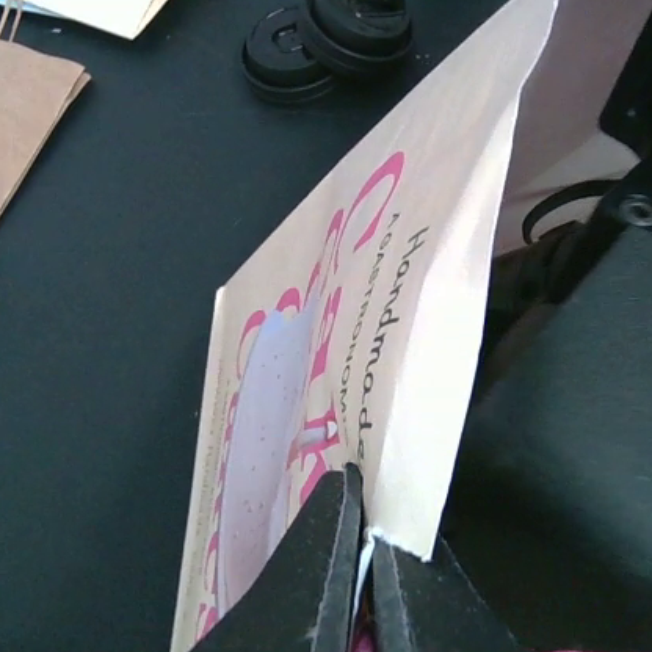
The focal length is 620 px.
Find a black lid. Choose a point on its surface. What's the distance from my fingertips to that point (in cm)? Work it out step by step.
Where the fingertips would meet: at (365, 503), depth ≈ 9.6 cm
Black lid: at (284, 74), depth ≈ 45.2 cm
Forward = object depth - fingertip depth = 45.2 - 9.6 = 35.6 cm
Right of the fingertips ≈ -5.7 cm
Down from the fingertips ≈ -19.2 cm
Distance = √(forward² + right² + down²) = √(35.6² + (-5.7)² + (-19.2)²) = 40.8 cm
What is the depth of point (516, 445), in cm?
8.1
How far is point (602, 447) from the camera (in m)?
0.08
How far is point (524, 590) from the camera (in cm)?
9.2
